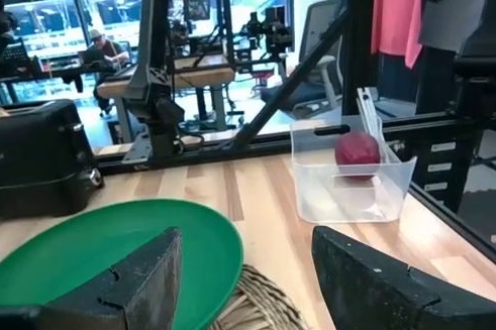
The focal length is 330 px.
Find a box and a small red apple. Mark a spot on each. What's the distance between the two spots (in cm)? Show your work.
Box: at (338, 200), depth ≈ 39.5 cm
Small red apple: at (357, 146), depth ≈ 48.1 cm
Offset across the image ≈ 9.5 cm
Depth offset = 48.1 - 39.5 = 8.6 cm
Total distance = √(offset across the image² + depth offset²) = √(9.5² + 8.6²) = 12.8 cm
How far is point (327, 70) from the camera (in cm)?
221.1
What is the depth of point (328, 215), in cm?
40.7
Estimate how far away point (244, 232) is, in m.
0.416
